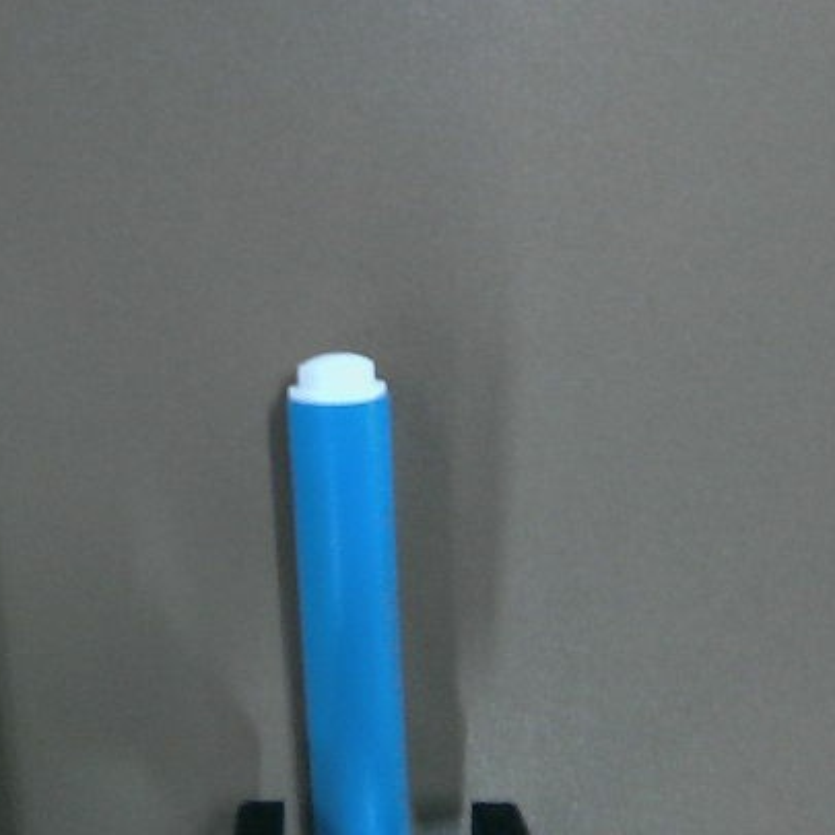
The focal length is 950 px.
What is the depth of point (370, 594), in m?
0.144
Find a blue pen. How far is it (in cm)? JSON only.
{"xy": [341, 431], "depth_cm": 14.1}
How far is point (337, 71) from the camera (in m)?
0.152
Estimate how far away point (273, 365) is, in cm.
15.5
